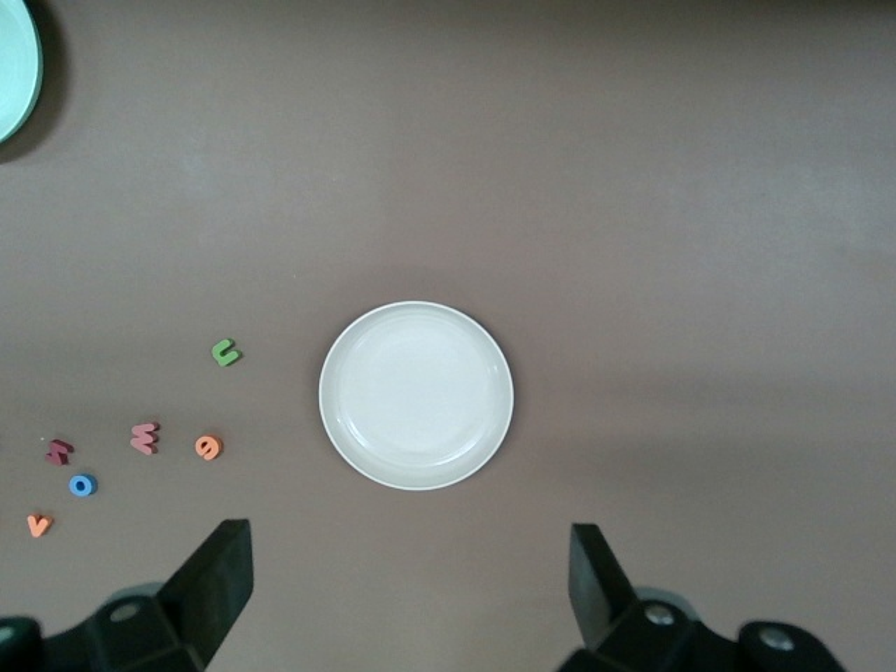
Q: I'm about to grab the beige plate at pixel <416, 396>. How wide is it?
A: Maybe 20.0cm.
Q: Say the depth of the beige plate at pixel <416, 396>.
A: It's roughly 57.1cm from the lens.
